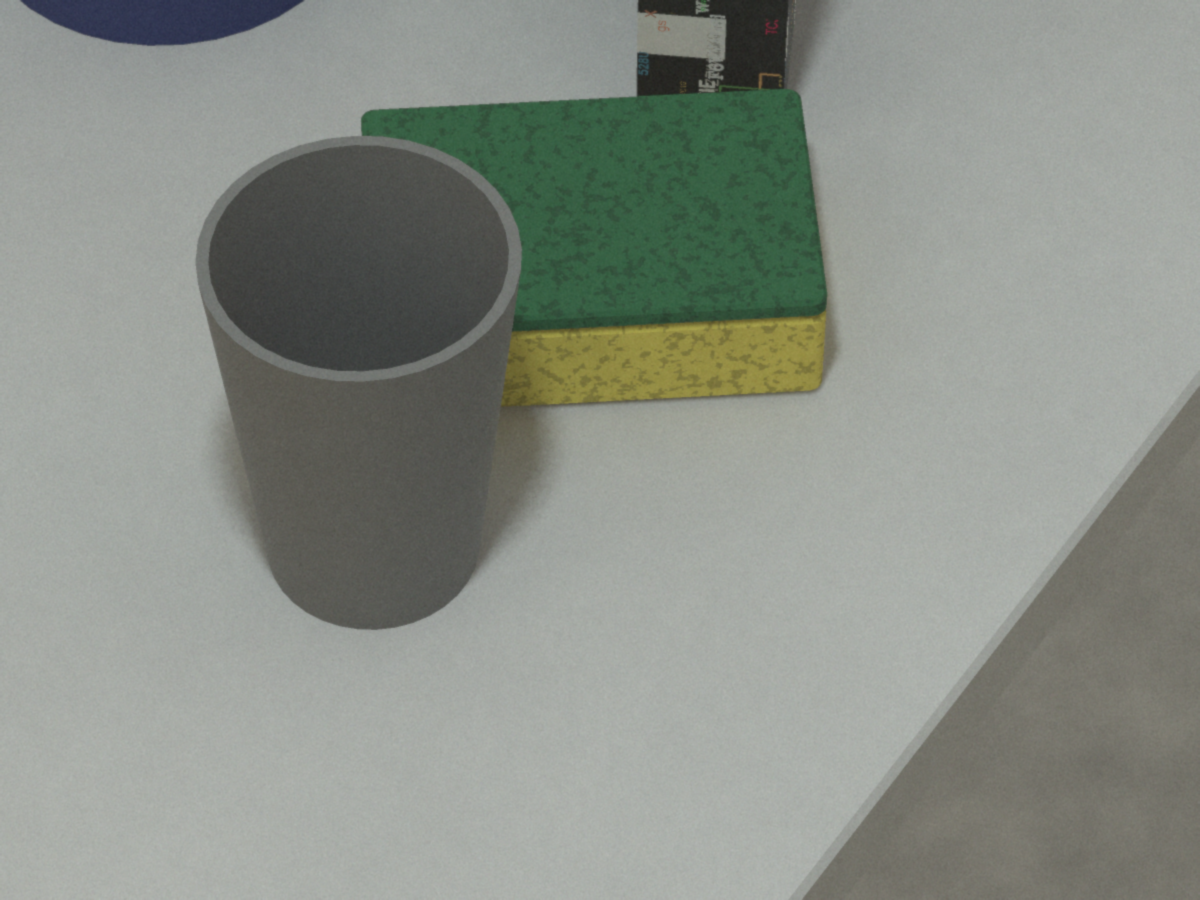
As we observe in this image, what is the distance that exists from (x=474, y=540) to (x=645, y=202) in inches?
4.15

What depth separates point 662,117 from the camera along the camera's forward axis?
127.9 cm

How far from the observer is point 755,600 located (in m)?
1.226

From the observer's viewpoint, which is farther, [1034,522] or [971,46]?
[971,46]

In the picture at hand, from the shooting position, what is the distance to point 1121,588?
7.813ft

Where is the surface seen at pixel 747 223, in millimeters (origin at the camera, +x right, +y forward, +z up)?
(38, 1256, 58)

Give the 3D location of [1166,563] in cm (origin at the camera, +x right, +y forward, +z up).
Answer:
(27.5, 239.1, -5.5)

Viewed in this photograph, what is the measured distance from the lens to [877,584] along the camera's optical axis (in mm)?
1229

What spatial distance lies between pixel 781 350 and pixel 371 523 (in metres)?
0.132

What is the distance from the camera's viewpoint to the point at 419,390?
3.725ft

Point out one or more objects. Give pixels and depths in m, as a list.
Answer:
- cup (364,298): 1.208 m

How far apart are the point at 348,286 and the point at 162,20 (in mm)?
163

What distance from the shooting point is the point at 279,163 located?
1169 millimetres

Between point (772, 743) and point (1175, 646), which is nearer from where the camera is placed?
point (772, 743)

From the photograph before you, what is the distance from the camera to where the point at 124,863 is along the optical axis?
117.6cm

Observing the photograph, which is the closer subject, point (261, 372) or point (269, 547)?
point (261, 372)

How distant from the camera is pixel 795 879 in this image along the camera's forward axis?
3.850 ft

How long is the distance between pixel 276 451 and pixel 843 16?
26.5 centimetres
